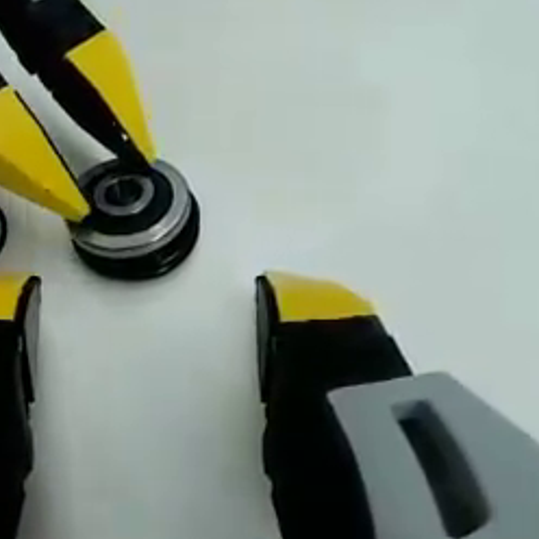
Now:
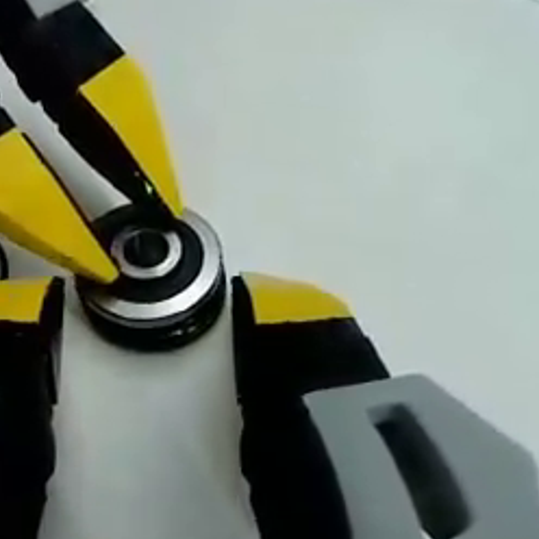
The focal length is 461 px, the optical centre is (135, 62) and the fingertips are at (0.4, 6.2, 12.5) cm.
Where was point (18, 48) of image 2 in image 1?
[18, 31]
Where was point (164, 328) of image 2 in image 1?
[139, 258]
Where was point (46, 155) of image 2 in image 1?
[35, 110]
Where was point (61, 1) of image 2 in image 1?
out of view
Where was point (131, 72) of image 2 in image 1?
[111, 42]
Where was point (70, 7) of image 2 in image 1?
out of view
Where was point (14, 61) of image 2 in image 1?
[15, 43]
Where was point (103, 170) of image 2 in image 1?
[85, 125]
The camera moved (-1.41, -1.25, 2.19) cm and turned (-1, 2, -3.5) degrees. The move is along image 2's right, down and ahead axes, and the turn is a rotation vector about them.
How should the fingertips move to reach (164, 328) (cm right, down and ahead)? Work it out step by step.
Match in image 1: (139, 258)
Lens distortion: too large to triangulate
Estimated depth ~ 10.5 cm
Right of the camera ~ 0.8 cm
Down from the camera ~ 6.9 cm
Offset = (right, down, depth) - fingertips = (0.8, 6.9, 10.5) - (0.4, 6.2, 12.5) = (0.4, 0.7, -2.0) cm
Between the fingers? yes
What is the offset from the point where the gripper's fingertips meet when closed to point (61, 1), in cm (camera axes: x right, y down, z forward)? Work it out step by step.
Match in image 1: out of view, so can't triangulate
Estimated depth ~ 13.1 cm
Right of the camera = (x - centre x) * depth / focal length = (61 - 135) * 13.1 / 461 = -2.1 cm
Down from the camera = (y - centre y) * depth / focal length = (1 - 62) * 13.1 / 461 = -1.7 cm
Offset = (right, down, depth) - fingertips = (-2.1, -1.7, 13.1) - (0.4, 6.2, 12.5) = (-2.5, -7.9, 0.6) cm
Between the fingers? no
